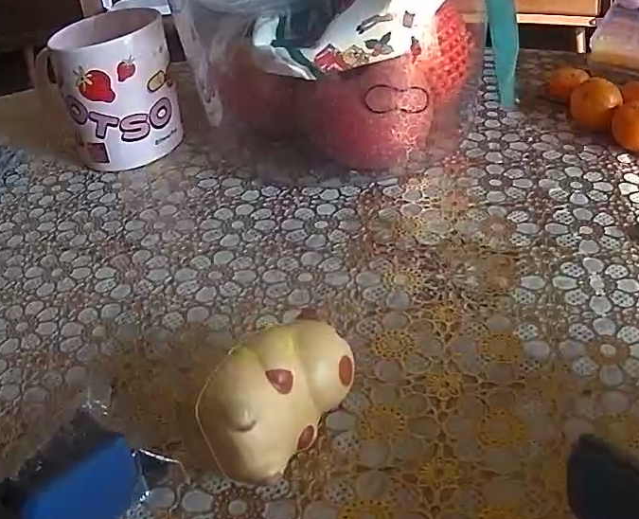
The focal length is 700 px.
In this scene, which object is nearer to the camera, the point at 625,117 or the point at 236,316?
the point at 236,316

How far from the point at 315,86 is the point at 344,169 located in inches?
2.38

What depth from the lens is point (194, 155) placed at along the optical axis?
48.4cm

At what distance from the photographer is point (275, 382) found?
248mm

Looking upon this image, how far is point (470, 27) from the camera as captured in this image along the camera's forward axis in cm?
41.2

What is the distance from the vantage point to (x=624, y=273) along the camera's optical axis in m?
0.338

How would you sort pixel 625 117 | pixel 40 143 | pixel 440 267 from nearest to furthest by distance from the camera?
pixel 440 267, pixel 625 117, pixel 40 143

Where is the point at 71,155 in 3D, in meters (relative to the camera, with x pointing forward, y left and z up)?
(0.508, 0.188, 0.079)

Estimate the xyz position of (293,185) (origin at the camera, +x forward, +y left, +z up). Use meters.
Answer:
(0.436, 0.016, 0.046)

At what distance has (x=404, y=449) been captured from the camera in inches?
10.67

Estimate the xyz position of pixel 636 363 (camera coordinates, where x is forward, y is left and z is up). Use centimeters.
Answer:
(29.0, -14.1, -4.6)

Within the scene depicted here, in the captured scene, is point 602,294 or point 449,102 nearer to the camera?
point 602,294

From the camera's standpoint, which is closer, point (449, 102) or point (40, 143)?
point (449, 102)

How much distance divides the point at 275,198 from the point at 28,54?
184.5 cm

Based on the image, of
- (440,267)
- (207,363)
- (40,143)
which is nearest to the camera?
(207,363)

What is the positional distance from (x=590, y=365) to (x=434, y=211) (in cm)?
13.9

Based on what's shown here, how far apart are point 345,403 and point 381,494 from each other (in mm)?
50

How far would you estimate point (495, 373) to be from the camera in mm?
297

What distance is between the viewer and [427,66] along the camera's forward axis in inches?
15.96

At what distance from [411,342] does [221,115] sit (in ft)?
0.717

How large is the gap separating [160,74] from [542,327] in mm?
301

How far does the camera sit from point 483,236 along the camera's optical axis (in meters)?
0.375

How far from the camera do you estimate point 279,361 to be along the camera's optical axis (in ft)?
0.831
